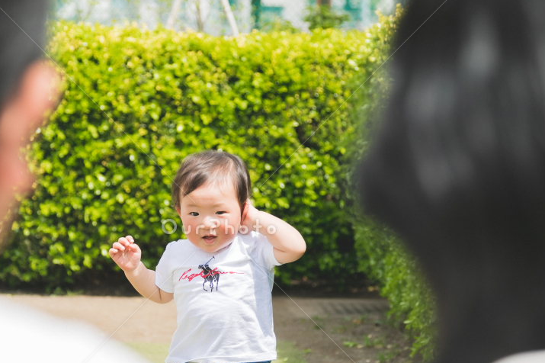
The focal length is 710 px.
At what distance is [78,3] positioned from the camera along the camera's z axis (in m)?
9.07

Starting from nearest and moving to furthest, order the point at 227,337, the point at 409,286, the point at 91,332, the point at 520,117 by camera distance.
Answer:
1. the point at 520,117
2. the point at 91,332
3. the point at 227,337
4. the point at 409,286

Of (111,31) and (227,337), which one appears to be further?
(111,31)

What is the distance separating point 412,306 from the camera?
15.0 feet

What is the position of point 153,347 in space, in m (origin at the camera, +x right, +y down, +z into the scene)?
(-0.85, 1.19, 5.00)

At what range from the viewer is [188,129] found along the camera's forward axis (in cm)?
628

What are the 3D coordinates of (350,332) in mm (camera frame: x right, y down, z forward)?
(615, 1200, 5629)

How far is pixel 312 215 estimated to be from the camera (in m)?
6.57

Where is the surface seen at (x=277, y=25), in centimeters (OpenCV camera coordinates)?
(4, -175, 819)

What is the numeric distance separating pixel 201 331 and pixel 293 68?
4.16 m

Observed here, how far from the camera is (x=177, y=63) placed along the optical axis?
629 cm

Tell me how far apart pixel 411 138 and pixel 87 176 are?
224 inches

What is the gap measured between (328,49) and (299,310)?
92.1 inches

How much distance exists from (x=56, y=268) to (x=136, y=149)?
1.36 metres

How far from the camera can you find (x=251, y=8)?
921cm

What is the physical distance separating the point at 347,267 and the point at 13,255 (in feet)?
10.2

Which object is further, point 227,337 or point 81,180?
point 81,180

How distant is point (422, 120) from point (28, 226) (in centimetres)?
594

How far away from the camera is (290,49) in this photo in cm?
647

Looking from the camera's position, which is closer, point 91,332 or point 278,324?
point 91,332

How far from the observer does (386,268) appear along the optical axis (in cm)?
537

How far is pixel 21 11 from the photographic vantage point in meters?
0.82

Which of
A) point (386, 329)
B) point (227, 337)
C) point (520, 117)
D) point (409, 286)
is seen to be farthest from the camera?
point (386, 329)
